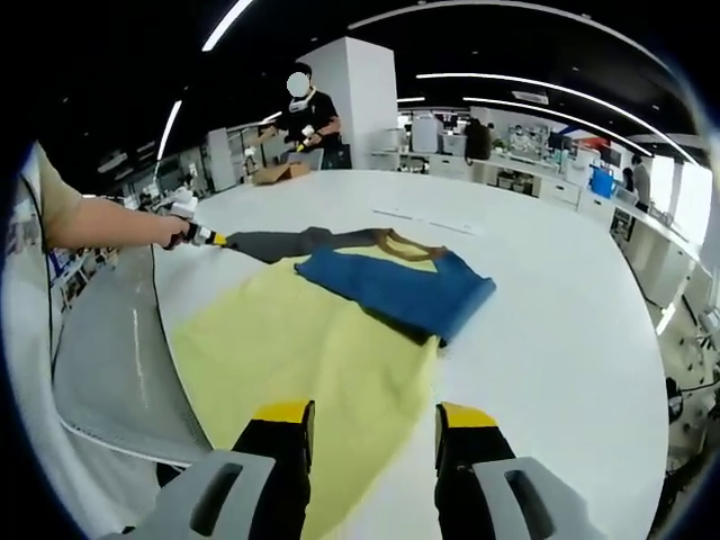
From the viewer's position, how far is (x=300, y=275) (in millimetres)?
376

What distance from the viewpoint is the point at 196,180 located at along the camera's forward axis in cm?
412.5

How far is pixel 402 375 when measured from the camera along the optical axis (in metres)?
0.22

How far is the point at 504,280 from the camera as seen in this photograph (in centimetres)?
33.6

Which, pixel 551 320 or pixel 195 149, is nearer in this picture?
pixel 551 320

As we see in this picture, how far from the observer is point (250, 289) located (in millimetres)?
354

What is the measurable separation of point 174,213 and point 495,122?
22.098 ft

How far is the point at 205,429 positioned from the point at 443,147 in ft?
8.79

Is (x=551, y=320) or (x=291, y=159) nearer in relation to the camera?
(x=551, y=320)

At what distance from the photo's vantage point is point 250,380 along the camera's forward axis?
0.22 metres

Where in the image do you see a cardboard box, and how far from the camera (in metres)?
(277, 172), 1.254 metres

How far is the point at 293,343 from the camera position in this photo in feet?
0.86

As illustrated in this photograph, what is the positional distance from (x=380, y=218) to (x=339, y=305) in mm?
335

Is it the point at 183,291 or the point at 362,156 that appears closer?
the point at 183,291

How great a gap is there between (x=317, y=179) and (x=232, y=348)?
1.12 metres

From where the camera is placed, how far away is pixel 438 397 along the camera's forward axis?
0.20m

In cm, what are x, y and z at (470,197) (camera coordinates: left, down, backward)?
(-34.8, -32.1, -72.1)

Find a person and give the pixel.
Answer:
[304,111]

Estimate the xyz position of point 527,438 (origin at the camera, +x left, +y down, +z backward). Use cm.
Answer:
(-14.1, 13.2, -14.8)

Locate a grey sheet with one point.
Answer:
[113,360]
